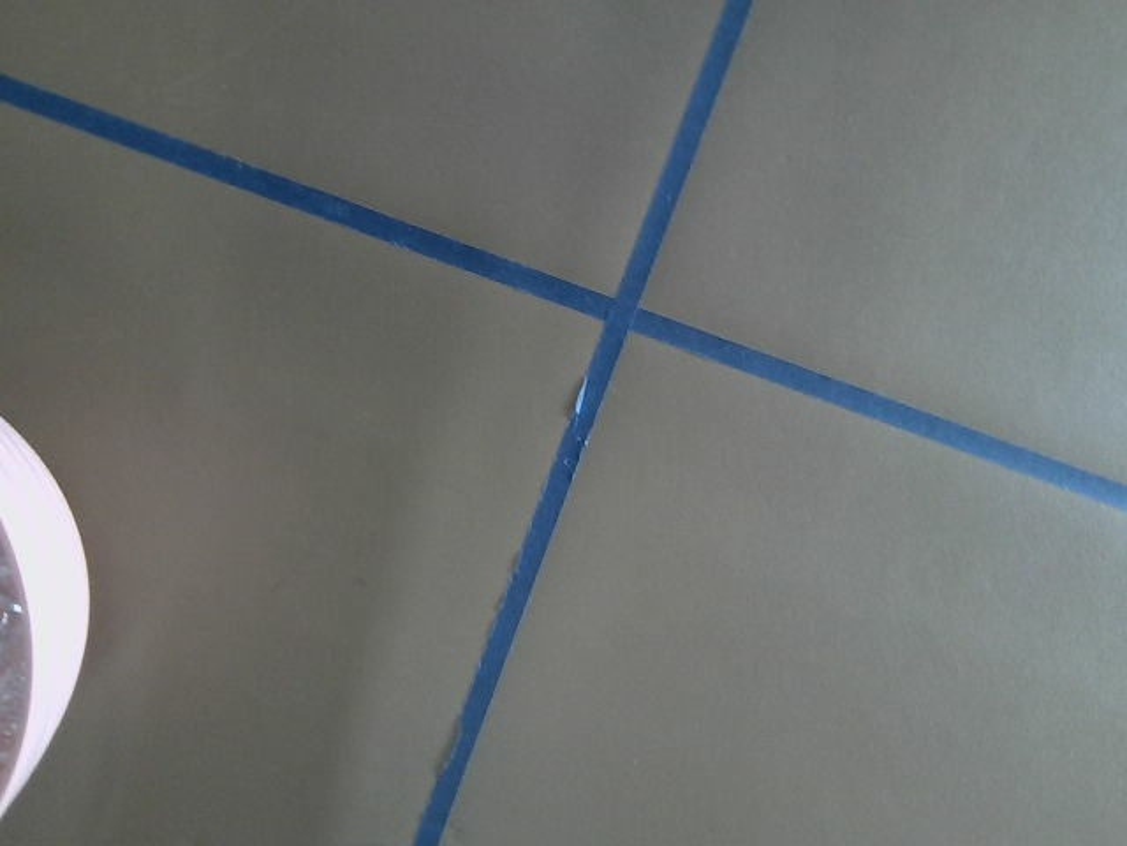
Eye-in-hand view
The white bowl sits 0.25 metres from the camera.
